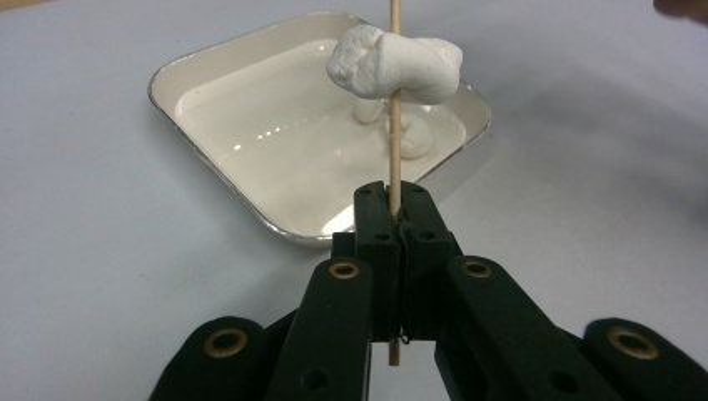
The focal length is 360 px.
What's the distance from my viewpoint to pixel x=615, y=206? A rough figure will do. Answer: 20 centimetres
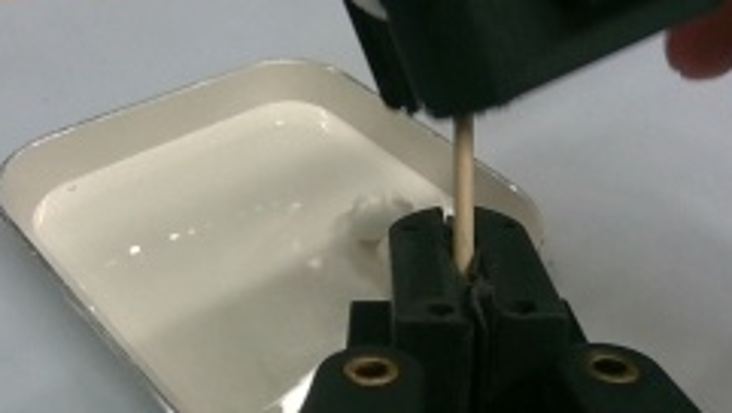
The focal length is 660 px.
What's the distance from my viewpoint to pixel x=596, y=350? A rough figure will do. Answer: 7 centimetres
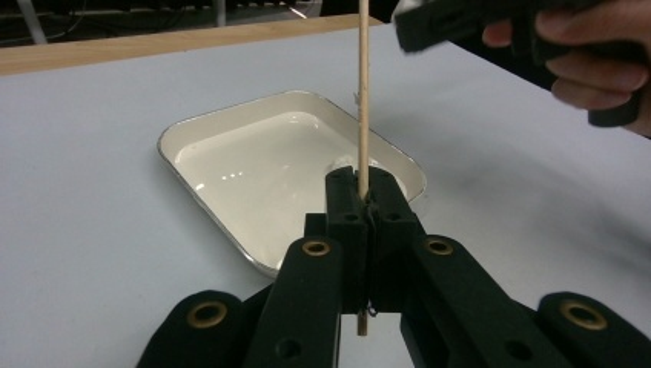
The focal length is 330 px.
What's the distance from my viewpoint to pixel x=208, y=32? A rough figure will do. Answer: 45 centimetres
